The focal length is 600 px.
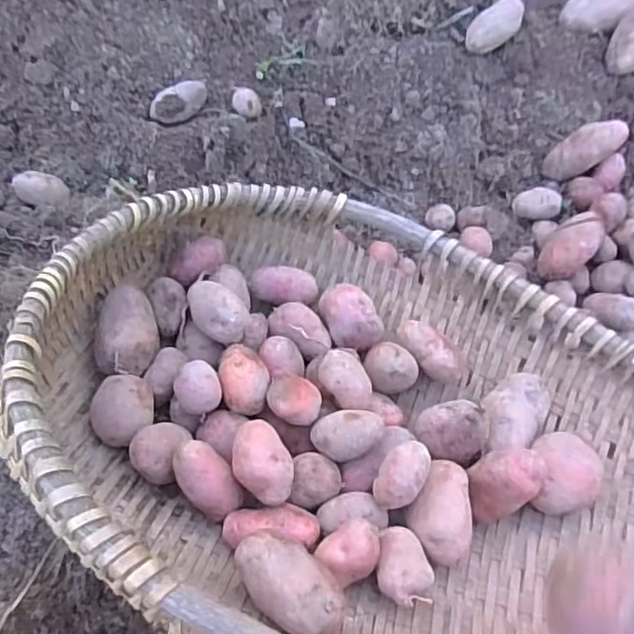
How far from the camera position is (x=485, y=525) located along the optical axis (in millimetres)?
517

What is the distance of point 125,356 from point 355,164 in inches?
19.48

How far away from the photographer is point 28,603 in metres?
0.448

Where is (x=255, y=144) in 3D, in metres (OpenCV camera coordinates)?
(-0.092, -0.227, 0.850)

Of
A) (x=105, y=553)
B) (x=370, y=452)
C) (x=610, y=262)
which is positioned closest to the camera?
(x=105, y=553)

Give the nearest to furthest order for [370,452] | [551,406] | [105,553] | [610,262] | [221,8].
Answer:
1. [105,553]
2. [370,452]
3. [551,406]
4. [610,262]
5. [221,8]

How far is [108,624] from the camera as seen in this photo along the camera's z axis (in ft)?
1.536

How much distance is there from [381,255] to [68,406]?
17.73 inches

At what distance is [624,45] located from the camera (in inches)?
38.32

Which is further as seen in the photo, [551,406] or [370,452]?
[551,406]

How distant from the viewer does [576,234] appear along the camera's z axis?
78.4 cm

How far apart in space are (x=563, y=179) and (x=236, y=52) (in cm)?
49.7

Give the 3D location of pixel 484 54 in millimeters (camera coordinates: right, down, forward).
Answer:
(229, -366, 955)

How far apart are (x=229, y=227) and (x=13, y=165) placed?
36.3 cm

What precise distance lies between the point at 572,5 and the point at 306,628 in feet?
3.307

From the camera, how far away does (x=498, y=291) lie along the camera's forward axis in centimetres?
59.9

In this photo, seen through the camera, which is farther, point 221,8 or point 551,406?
point 221,8

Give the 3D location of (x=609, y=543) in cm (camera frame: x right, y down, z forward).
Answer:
(23.6, 18.9, 50.2)

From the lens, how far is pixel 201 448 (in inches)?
18.45

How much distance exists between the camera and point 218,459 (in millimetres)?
474

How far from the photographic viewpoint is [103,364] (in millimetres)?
519

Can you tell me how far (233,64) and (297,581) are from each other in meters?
0.767
